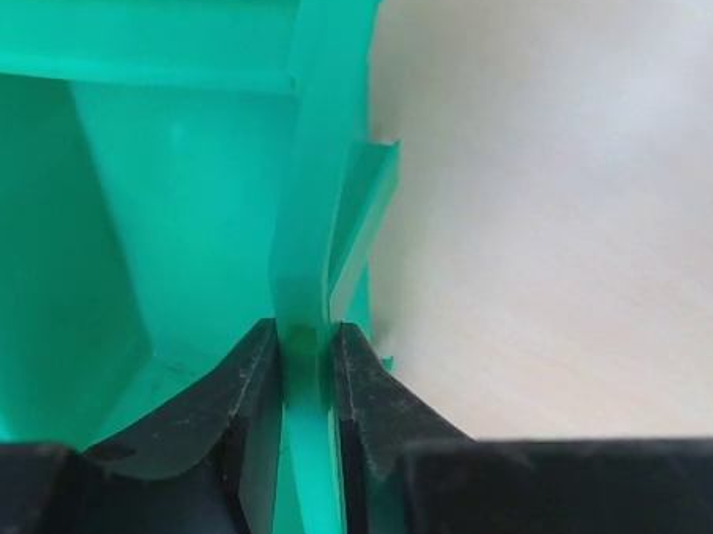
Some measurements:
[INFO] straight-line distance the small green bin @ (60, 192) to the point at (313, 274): 13 cm
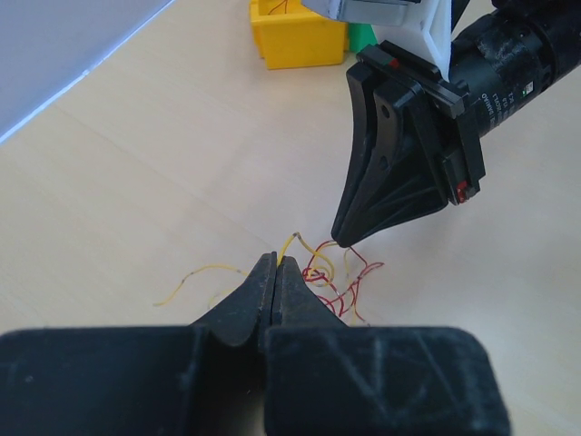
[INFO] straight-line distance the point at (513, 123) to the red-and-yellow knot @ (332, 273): 29 cm
